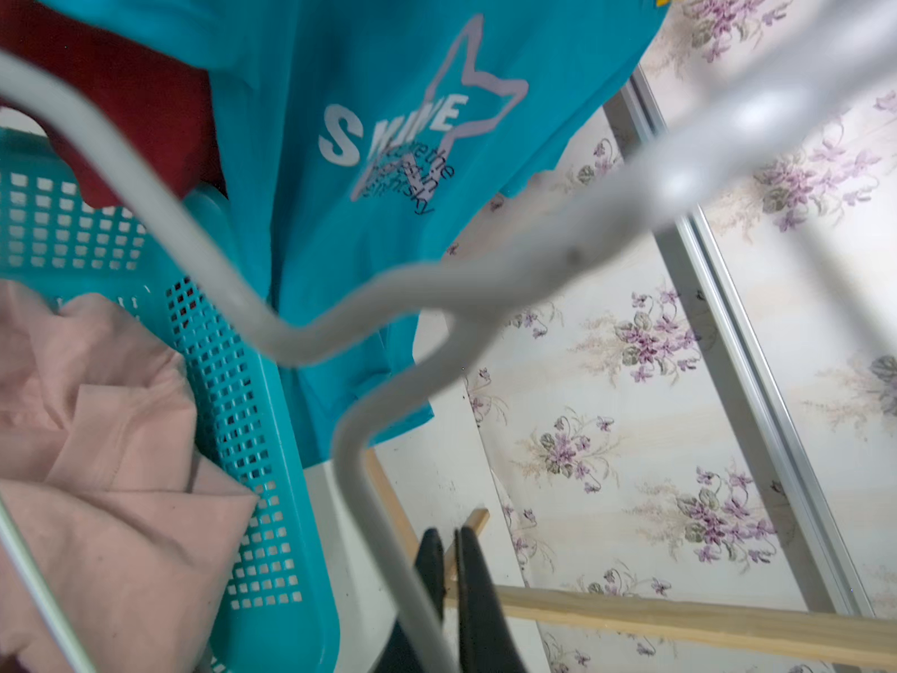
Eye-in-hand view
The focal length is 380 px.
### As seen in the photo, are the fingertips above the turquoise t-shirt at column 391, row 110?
No.

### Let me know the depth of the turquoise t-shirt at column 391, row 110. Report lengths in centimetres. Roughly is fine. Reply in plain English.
Close to 23 cm.

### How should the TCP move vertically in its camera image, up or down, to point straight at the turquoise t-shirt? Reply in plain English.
Needs to go up.

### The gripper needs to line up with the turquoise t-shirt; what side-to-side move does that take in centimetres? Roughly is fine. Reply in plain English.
Roughly 4 cm left.

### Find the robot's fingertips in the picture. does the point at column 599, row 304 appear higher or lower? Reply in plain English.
The point at column 599, row 304 is higher in the picture.

